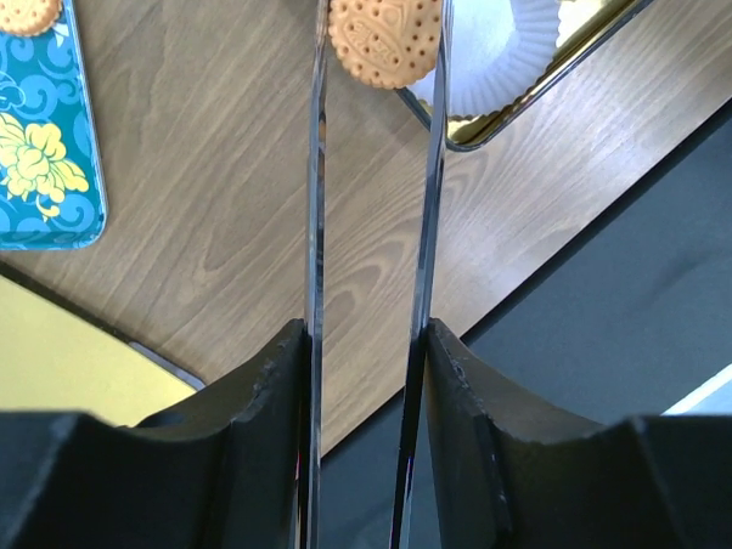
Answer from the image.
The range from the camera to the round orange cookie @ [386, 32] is 179 mm.
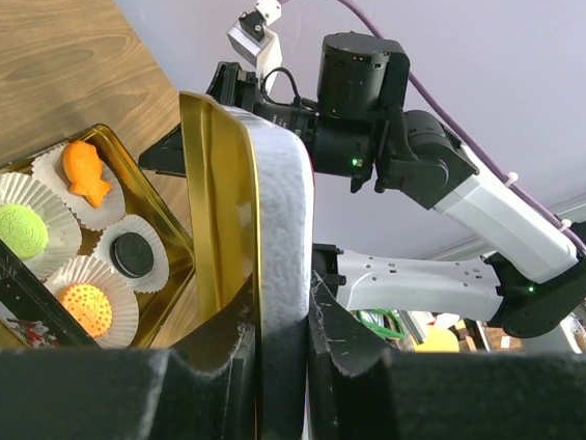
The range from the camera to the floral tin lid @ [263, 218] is 95 mm.
